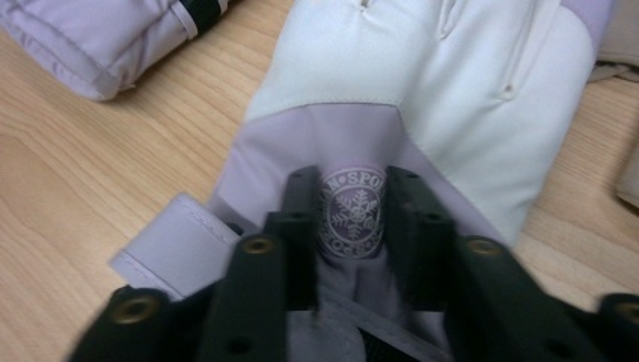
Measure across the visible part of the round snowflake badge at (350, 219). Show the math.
Real size ≈ 2.6 cm
Endpoints: (349, 256), (352, 167)
Apparent size = sqrt((352 - 349)^2 + (256 - 167)^2) = 89 px
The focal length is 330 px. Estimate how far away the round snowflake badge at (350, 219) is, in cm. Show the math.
Distance = focal length * real size / apparent size = 330 * 2.6 / 89 = 9.6 cm
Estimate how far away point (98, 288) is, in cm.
12.2
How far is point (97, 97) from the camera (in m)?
0.14
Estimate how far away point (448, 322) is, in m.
0.07
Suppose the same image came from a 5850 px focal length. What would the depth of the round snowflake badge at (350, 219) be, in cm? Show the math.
Distance = focal length * real size / apparent size = 5850 * 2.6 / 89 = 170.9 cm
